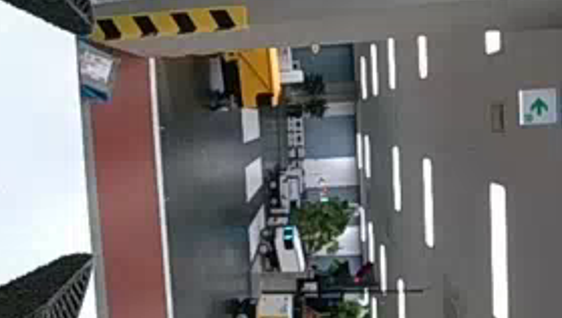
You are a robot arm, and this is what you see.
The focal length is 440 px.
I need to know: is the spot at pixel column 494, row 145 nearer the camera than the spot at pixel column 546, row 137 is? Nope
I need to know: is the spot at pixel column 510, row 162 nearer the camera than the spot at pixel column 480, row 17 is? Nope
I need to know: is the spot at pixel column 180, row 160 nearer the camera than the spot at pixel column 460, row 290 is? Yep
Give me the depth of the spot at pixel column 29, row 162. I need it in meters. ~0.42 metres
